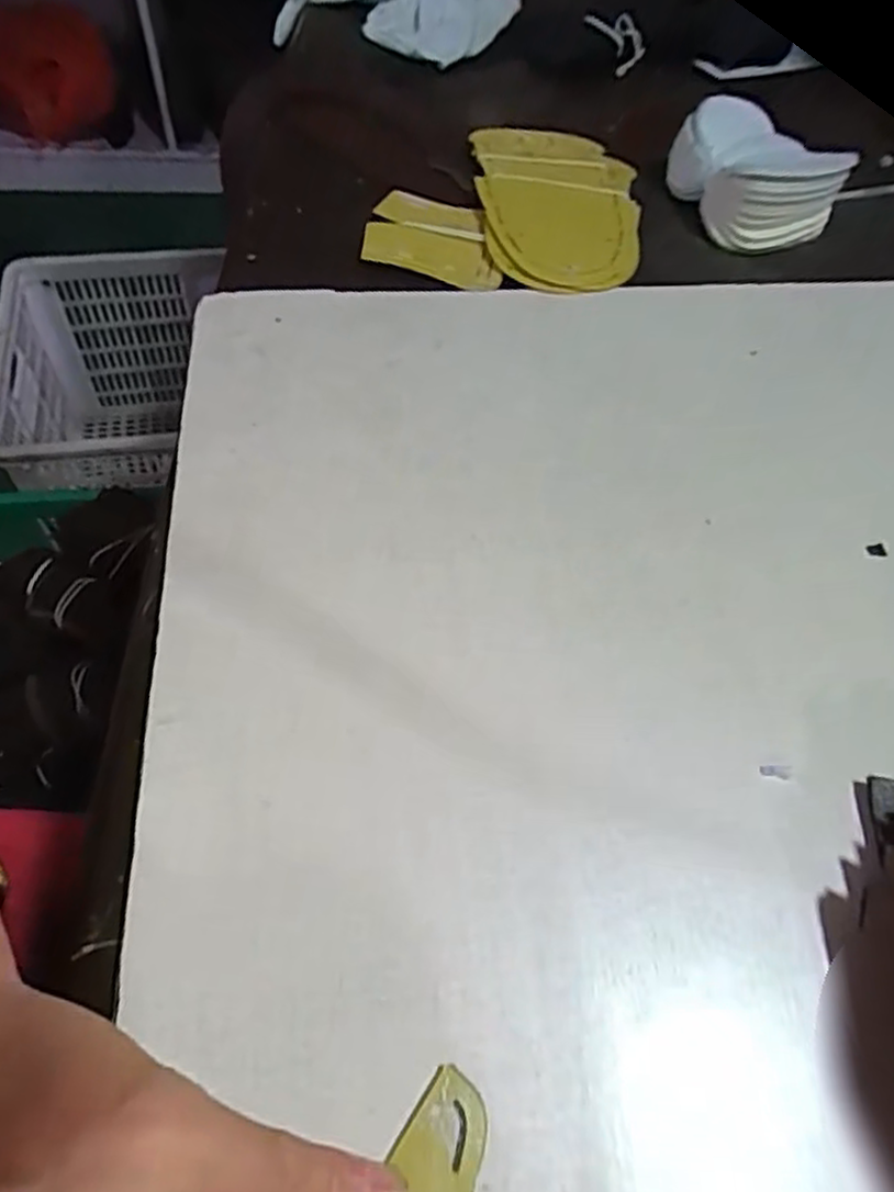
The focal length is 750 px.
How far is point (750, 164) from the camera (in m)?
0.471
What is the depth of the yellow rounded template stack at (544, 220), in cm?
47.5
